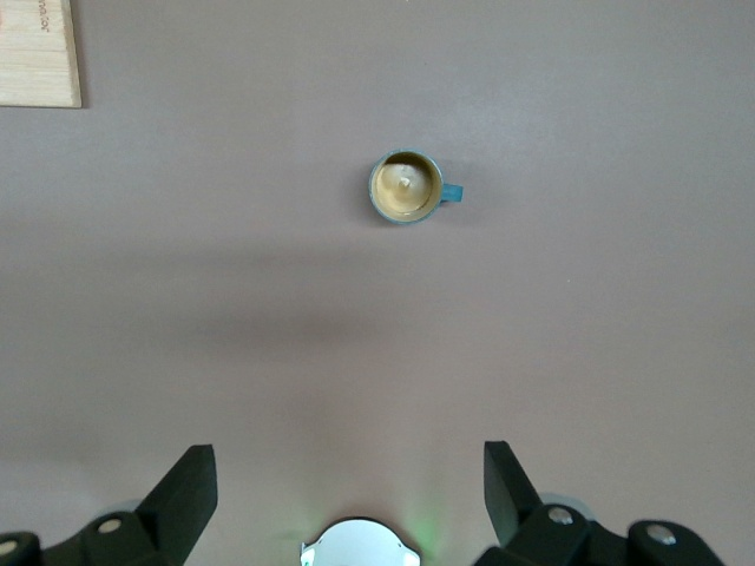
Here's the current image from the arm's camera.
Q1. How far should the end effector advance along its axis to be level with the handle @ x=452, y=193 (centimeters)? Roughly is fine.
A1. 42 cm

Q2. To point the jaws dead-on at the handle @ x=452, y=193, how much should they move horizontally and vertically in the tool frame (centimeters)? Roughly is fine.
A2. 10 cm to the right / 12 cm up

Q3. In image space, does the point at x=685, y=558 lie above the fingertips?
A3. no

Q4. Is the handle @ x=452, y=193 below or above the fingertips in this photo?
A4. above

